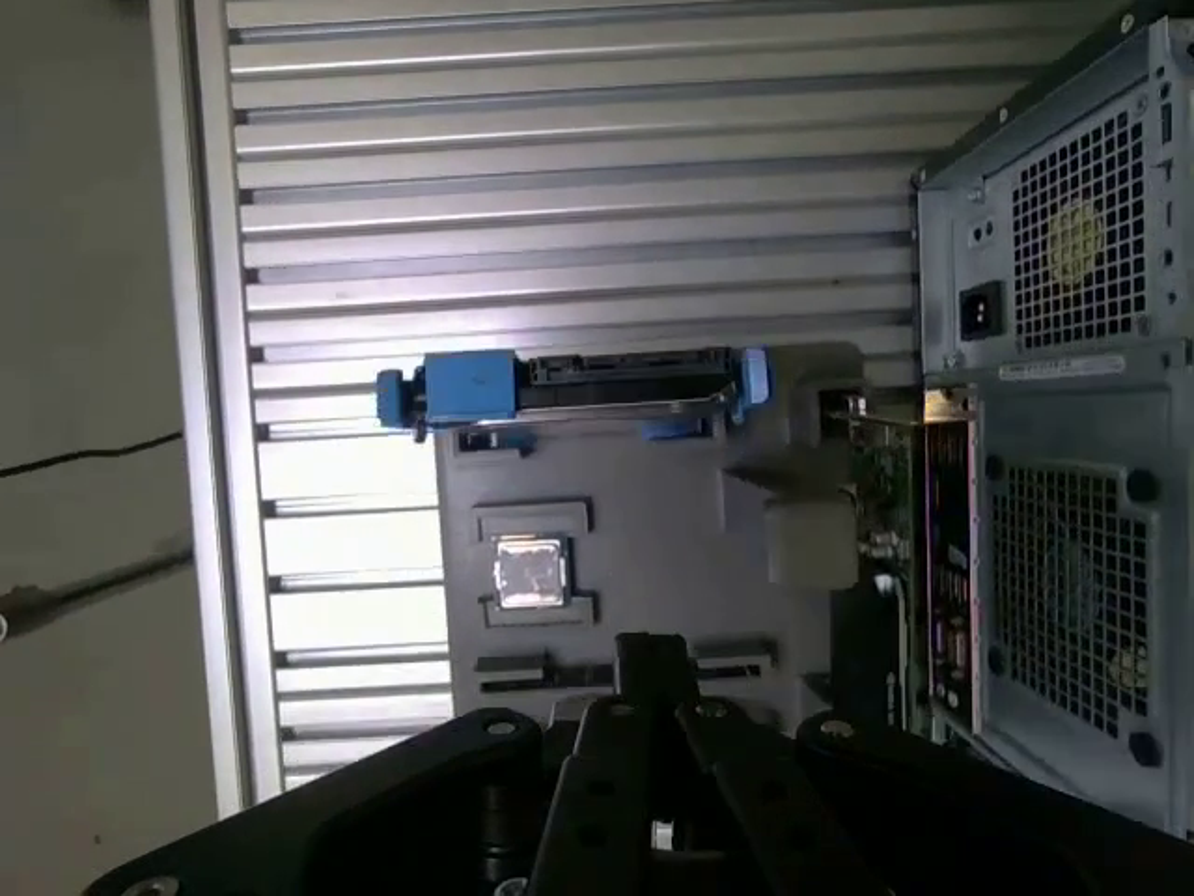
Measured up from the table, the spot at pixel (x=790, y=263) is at 0.0 centimetres.
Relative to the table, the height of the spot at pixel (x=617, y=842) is 30.1 centimetres.
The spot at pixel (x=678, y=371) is 15.4 centimetres above the table.
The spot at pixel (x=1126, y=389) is 14.8 centimetres above the table.
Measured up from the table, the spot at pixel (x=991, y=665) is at 6.9 centimetres.
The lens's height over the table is 37.6 centimetres.
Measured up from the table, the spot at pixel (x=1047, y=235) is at 8.9 centimetres.
